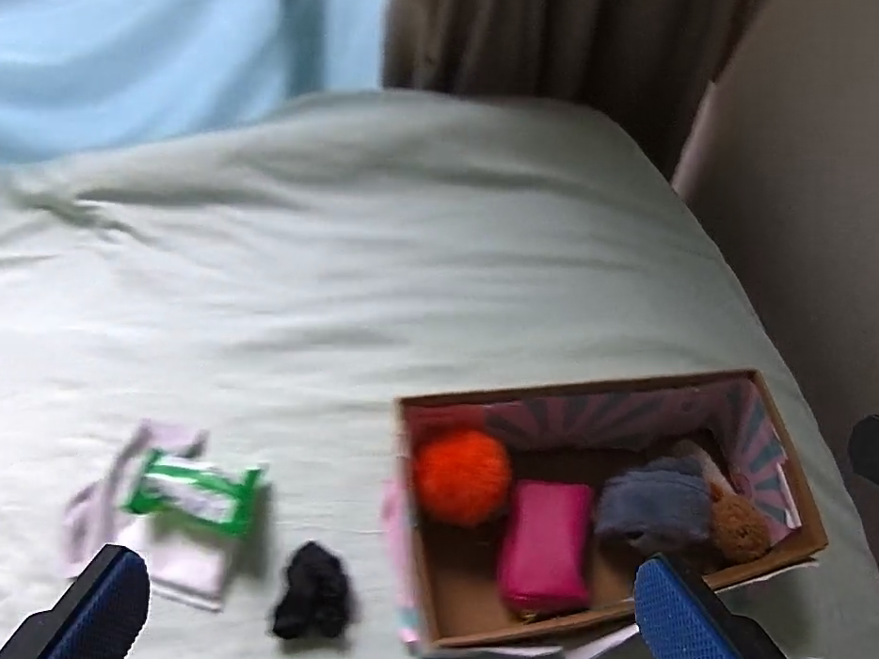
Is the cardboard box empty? No, the cardboard box contains several items.
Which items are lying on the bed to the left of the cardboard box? Green packet, pale pink cloth, black bunched item
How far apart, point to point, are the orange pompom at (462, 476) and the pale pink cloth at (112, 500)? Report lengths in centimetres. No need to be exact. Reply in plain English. distance from the orange pompom at (462, 476) to the pale pink cloth at (112, 500) is roughly 28 cm
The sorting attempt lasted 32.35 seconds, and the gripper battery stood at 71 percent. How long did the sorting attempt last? The sorting attempt lasted 32.35 seconds.
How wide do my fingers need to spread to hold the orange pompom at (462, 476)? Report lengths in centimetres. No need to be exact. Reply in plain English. A grasp on the orange pompom at (462, 476) requires a jaw opening of about 7 cm.
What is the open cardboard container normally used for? Holding or storing items
